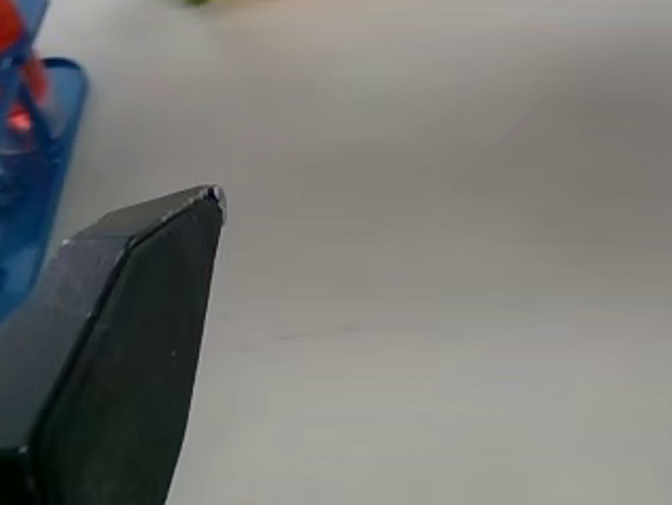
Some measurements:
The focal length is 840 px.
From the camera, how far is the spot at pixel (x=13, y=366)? It's roughly 6.8 cm from the lens.
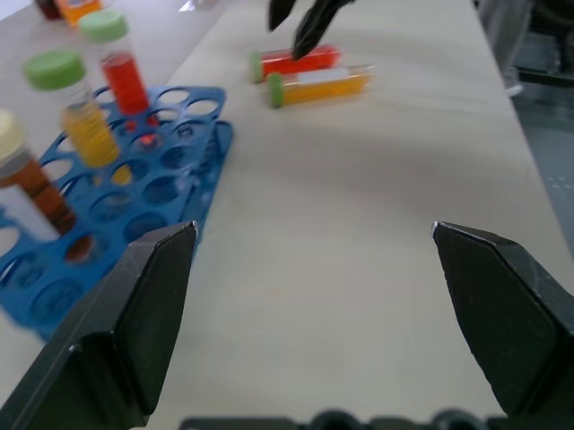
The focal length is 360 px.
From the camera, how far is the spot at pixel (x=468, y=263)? It's roughly 8.5 cm from the lens.
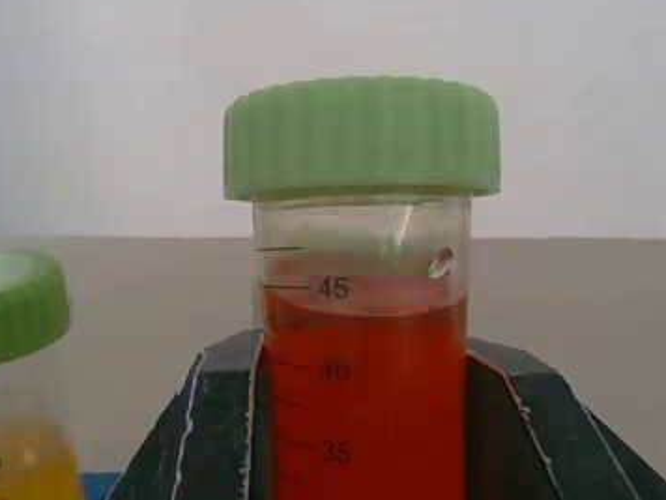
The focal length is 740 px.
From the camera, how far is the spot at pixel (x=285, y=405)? It's roughly 8.6 cm from the lens.
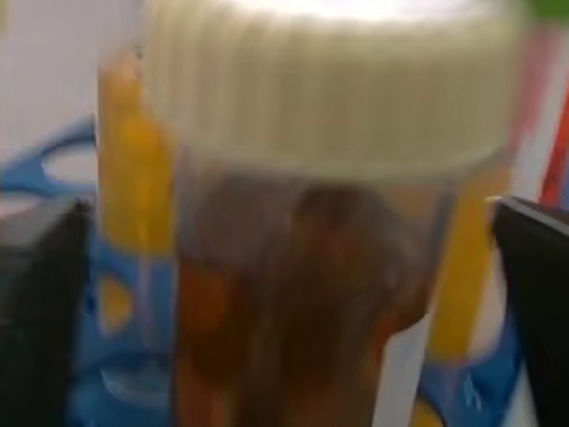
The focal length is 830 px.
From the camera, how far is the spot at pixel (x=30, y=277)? It's roughly 7.9 cm from the lens.
